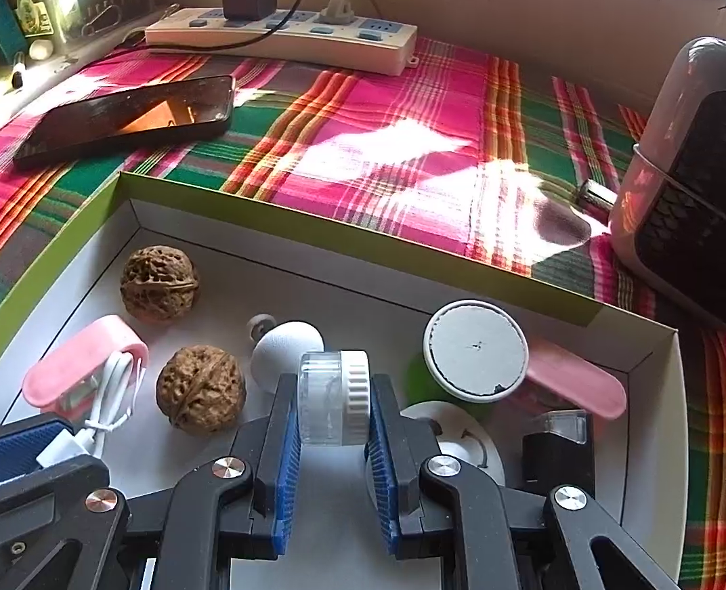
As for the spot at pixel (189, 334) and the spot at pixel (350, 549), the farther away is the spot at pixel (189, 334).
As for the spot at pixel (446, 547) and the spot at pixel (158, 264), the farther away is the spot at pixel (158, 264).
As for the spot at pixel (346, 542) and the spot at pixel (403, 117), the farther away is the spot at pixel (403, 117).
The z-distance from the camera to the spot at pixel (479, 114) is 27.3 cm.
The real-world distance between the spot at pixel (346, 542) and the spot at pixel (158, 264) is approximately 11.3 cm.
